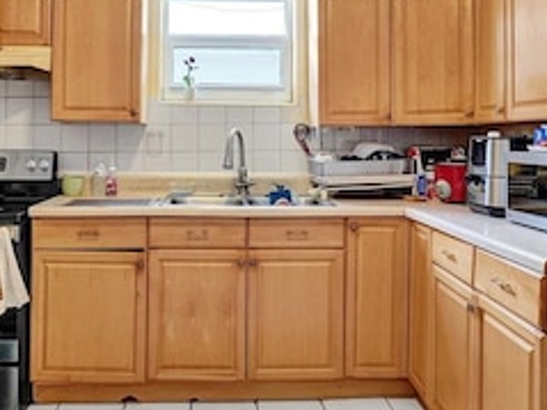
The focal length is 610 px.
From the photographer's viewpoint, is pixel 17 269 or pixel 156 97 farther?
pixel 156 97

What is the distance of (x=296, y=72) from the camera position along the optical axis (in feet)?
11.5

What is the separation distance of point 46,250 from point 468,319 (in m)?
1.81

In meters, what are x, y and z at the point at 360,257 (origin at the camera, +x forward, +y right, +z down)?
(2.93, 0.39, 0.23)

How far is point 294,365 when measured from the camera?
2.95m

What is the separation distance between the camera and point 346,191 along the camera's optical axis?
3.30 m

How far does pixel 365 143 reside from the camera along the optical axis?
11.5ft

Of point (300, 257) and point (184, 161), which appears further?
point (184, 161)

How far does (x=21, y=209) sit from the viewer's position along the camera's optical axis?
286 cm

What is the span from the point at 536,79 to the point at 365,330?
4.40ft

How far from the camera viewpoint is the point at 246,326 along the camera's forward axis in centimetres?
291

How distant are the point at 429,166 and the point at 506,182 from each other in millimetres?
822

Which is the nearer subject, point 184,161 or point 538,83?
point 538,83

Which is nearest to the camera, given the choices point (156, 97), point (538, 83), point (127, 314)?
point (538, 83)

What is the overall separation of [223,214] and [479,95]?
4.42 feet

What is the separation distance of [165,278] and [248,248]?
40 centimetres

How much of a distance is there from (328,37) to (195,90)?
84cm

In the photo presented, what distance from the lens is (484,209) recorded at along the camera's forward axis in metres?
2.76

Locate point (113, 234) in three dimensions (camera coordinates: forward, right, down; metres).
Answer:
(2.82, -0.75, 0.13)

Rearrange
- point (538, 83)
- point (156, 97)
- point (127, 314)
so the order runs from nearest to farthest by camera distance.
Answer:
point (538, 83) < point (127, 314) < point (156, 97)

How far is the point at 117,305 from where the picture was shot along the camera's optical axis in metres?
2.84

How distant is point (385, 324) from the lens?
297cm

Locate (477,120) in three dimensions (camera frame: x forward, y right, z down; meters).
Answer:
(3.00, 0.97, -0.42)
